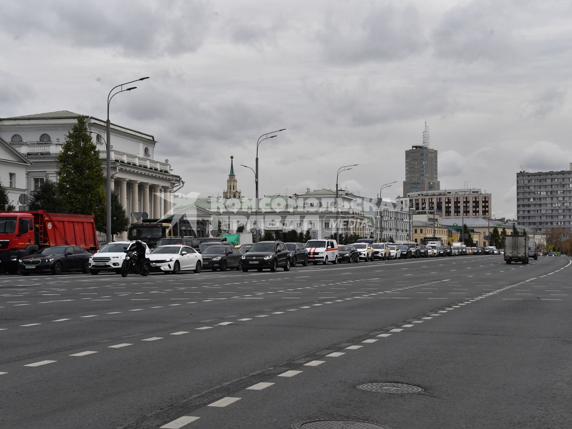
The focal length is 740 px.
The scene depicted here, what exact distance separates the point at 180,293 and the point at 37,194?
146 ft

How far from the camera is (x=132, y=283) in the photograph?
27549mm

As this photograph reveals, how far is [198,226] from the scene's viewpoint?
71.6 meters

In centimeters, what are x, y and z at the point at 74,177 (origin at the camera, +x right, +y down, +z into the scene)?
(-1613, -280, 5619)

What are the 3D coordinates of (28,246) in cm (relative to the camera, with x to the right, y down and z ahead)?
(-1319, 166, 3771)

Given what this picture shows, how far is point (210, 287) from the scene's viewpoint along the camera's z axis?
25261 mm

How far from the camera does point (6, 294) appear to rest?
70.4 feet

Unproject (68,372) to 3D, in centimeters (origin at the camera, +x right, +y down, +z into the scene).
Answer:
(-247, 180, 836)

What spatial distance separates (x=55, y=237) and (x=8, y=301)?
2211 centimetres

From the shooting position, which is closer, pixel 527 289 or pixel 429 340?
pixel 429 340

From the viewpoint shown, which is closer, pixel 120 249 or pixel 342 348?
pixel 342 348

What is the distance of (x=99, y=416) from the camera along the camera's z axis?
20.6ft

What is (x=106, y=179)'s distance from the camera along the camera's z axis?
58.5 m

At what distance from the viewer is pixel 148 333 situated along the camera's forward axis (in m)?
11.9

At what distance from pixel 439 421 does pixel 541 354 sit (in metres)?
4.44

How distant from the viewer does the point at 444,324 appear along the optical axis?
546 inches

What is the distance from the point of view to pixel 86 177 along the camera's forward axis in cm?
5647

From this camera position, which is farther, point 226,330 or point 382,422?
point 226,330

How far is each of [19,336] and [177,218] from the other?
47.3 m

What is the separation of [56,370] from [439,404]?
4394mm

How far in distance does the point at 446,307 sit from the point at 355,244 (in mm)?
56224

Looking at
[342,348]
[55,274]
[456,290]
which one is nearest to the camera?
[342,348]

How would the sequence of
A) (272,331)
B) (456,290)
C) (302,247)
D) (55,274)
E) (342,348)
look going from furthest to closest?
(302,247) → (55,274) → (456,290) → (272,331) → (342,348)
